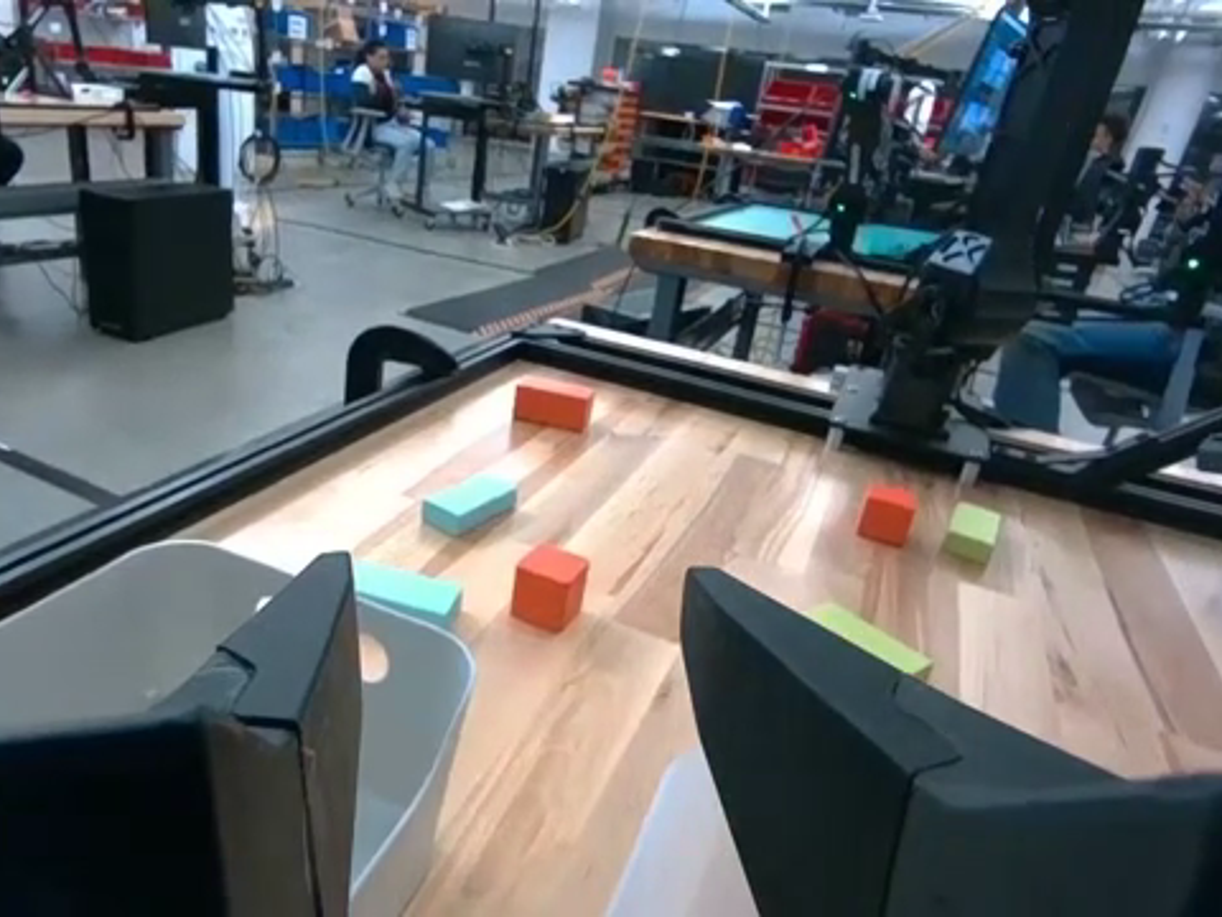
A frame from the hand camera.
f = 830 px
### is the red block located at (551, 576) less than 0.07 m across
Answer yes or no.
yes

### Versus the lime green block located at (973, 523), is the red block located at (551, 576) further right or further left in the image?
left

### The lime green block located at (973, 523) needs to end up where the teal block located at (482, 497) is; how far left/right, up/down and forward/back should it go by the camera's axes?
0.337 m left / 0.020 m up / 0.048 m back

